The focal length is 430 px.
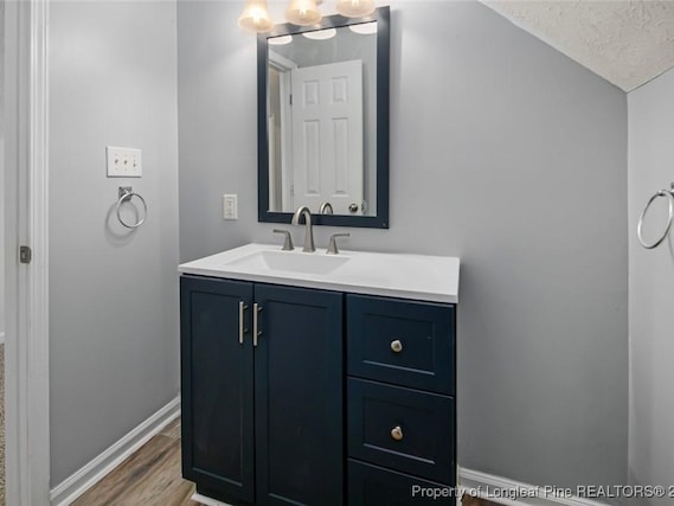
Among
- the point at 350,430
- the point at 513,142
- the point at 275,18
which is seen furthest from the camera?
the point at 275,18

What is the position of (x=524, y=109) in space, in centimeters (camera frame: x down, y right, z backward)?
(-50, 66, -155)

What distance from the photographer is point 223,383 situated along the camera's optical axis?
1.49 m

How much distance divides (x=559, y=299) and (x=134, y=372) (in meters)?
1.77

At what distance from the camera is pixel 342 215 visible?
1815mm

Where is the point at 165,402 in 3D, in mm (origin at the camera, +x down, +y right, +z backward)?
(739, -852, -2124)

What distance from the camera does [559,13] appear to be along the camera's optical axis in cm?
118

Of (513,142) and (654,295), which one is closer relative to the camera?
(654,295)

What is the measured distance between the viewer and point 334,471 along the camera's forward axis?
1.34 m

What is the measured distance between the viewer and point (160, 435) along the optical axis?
6.61 ft

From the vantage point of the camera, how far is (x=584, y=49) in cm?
131

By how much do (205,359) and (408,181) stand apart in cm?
101

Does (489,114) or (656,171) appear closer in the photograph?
(656,171)

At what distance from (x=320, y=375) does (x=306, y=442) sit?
0.23m

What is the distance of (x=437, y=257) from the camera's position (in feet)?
5.54

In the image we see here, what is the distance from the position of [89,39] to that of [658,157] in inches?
75.9

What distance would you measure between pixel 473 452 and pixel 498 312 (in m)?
0.56

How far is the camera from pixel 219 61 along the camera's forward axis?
1.97m

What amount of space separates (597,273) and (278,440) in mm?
1208

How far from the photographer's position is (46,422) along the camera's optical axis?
58.8 inches

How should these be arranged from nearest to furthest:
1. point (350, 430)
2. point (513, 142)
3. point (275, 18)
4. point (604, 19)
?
point (604, 19) < point (350, 430) < point (513, 142) < point (275, 18)

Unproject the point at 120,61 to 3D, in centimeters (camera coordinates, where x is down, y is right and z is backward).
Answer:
(-79, -89, -175)

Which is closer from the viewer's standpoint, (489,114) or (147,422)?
(489,114)
